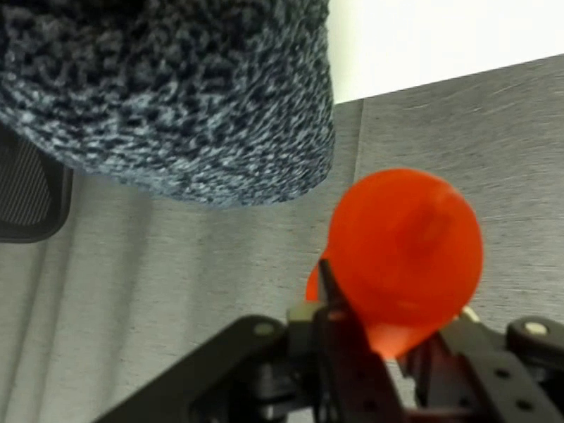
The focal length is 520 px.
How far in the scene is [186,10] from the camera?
26.7cm

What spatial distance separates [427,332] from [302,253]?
81.1 centimetres

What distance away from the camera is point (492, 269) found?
2.306 feet

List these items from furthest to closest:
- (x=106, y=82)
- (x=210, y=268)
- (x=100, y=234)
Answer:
(x=100, y=234) > (x=210, y=268) > (x=106, y=82)

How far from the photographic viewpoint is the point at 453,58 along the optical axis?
49.4cm

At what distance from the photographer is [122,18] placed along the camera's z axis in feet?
0.920

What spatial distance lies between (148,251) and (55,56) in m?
0.974

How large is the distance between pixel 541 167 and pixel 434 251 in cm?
65.1

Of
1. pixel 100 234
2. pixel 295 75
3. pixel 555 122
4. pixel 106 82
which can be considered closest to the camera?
pixel 106 82

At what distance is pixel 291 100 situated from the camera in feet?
1.096

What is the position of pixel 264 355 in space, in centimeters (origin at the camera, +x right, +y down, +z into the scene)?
(-0.4, 3.2, 11.4)

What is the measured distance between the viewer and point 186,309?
1.078 meters

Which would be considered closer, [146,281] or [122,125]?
[122,125]

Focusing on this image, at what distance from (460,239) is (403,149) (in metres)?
0.729

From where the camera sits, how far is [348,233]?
0.127 meters

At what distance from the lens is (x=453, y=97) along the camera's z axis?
0.795 m

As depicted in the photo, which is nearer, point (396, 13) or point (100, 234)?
point (396, 13)

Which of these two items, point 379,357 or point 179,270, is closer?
point 379,357

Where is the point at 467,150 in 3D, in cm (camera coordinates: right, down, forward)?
(26.8, -8.9, 76.3)

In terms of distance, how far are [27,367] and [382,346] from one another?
4.693 feet

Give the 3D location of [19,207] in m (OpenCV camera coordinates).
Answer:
(-0.628, -0.010, 1.215)

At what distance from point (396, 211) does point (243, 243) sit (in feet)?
2.969

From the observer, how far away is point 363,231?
0.414 feet
